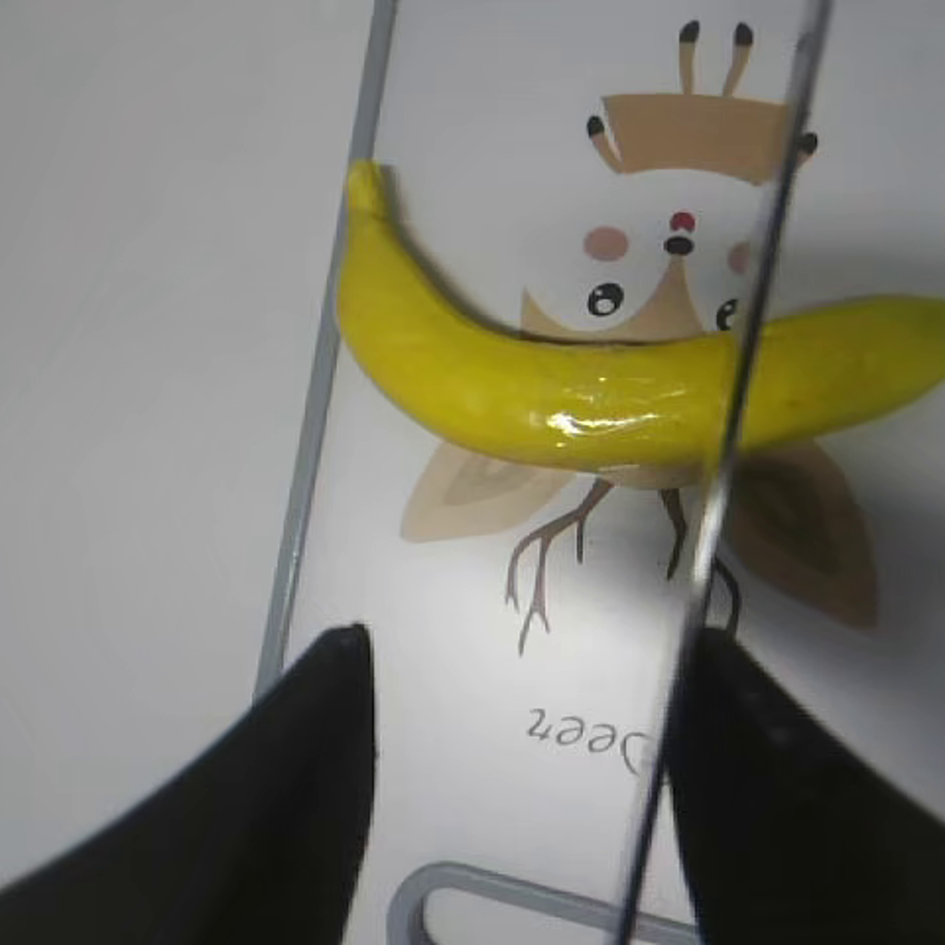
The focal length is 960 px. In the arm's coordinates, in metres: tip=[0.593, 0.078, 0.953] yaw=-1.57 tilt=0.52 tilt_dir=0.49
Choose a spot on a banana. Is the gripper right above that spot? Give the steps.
Banana: at (562, 404)
Going straight down, the gripper lands at: (659, 606)
Error right in the image ≈ -0.021 m
Error up in the image ≈ 0.055 m
Image right, in the arm's axes = (cos(yaw), sin(yaw)) = (cos(-1.57), sin(-1.57)) = (0.001, -1.000)
Image up, in the arm's axes = (-sin(yaw), cos(yaw)) = (1.000, 0.001)
Move = error right × image right + error up × image up = -0.021 × (0.001, -1.000) + 0.055 × (1.000, 0.001) = (0.055, 0.021) m
Goal = tip + move = (0.593, 0.078) + (0.055, 0.021) = (0.648, 0.099) m
Length of the move = √(0.055² + 0.021²) = 0.059 m
Lined up (within 0.02 m)? 0.059 ≥ 0.02, so no
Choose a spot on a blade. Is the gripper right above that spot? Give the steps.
Blade: at (810, 44)
Going straight down, the gripper lands at: (659, 606)
Error right in the image ≈ 0.044 m
Error up in the image ≈ 0.163 m
Image right, in the arm's axes = (cos(yaw), sin(yaw)) = (cos(-1.57), sin(-1.57)) = (0.001, -1.000)
Image up, in the arm's axes = (-sin(yaw), cos(yaw)) = (1.000, 0.001)
Move = error right × image right + error up × image up = 0.044 × (0.001, -1.000) + 0.163 × (1.000, 0.001) = (0.163, -0.044) m
Goal = tip + move = (0.593, 0.078) + (0.163, -0.044) = (0.756, 0.034) m
Length of the move = √(0.163² + (-0.044)²) = 0.169 m
Lined up (within 0.02 m)? 0.169 ≥ 0.02, so no
